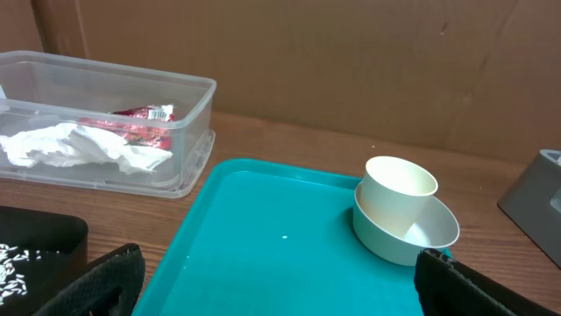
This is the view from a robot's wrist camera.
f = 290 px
the way the red strawberry snack wrapper seen at column 141, row 135 has to move sideways to be horizontally centred in the shot: right.
To line up with the tray seen at column 267, row 257, the gripper should sidestep left.
In this shot, the vertical image direction of the red strawberry snack wrapper seen at column 141, row 135 with respect to the tray seen at column 267, row 257 is up.
